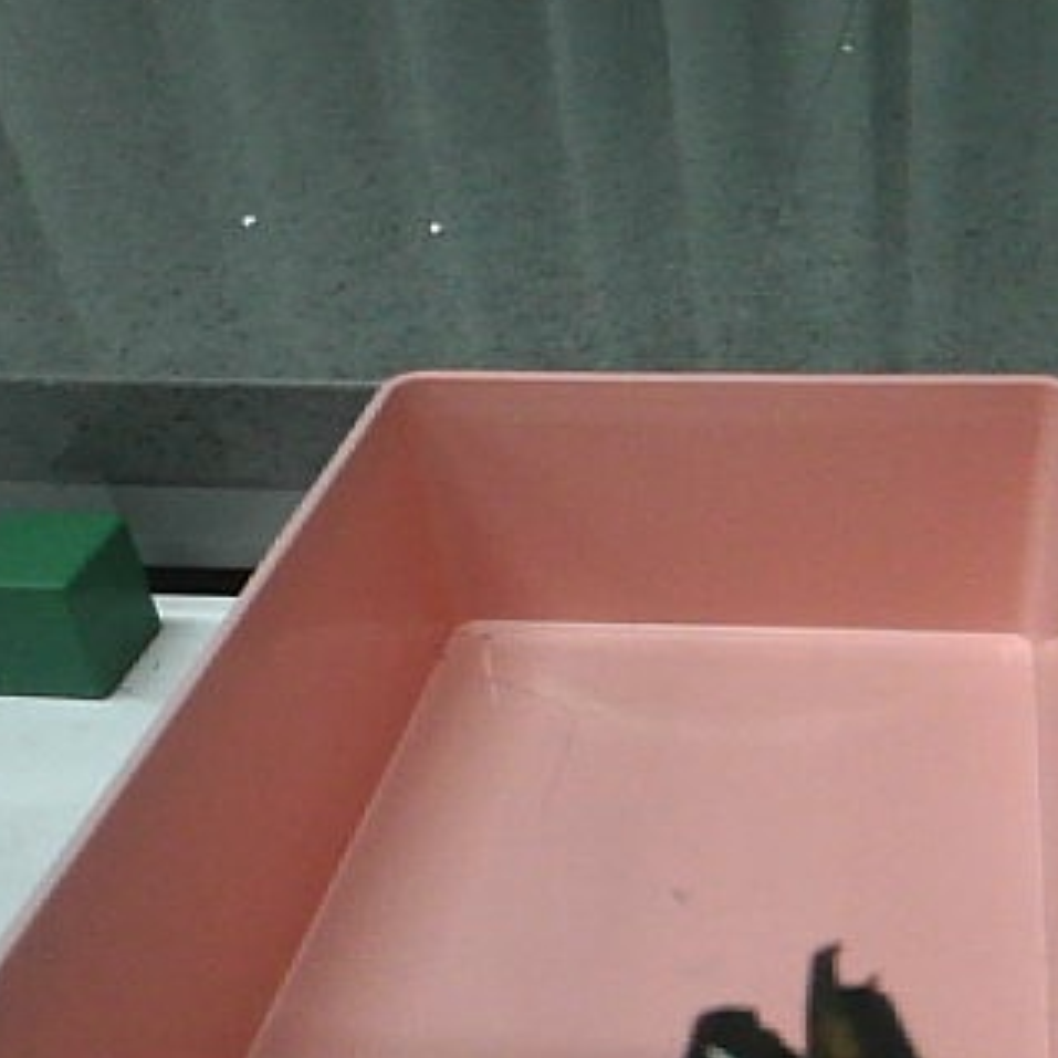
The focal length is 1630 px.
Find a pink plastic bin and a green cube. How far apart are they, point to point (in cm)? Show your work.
Pink plastic bin: at (621, 694), depth ~ 57.8 cm
Green cube: at (54, 611), depth ~ 57.4 cm
Difference in the image plane ~ 19.9 cm
Depth difference = 57.8 - 57.4 = 0.4 cm
Total distance = sqrt(difference in the image plane**2 + depth difference**2) = sqrt(19.9**2 + 0.4**2) = 19.9 cm
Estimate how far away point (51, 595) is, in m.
0.571
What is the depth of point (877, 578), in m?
0.589
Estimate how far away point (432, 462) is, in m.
0.579
